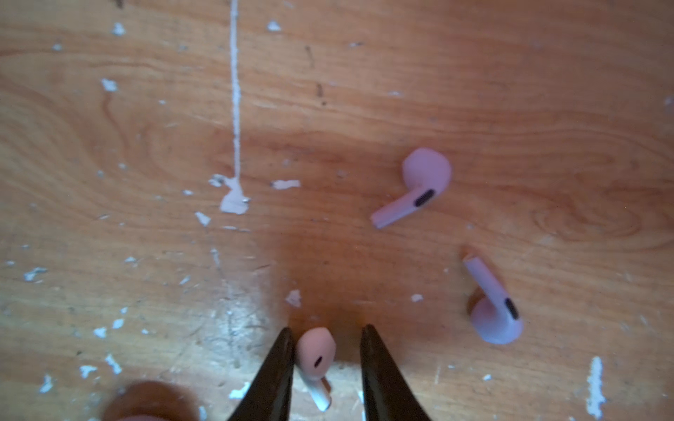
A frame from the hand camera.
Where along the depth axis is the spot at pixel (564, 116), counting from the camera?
9.1 centimetres.
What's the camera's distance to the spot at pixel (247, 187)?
9.1 centimetres.
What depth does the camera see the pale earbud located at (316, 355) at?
8.9 centimetres.
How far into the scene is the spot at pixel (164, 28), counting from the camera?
8.4 centimetres.
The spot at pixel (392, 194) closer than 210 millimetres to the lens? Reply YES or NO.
YES.
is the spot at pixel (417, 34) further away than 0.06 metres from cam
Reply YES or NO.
YES.
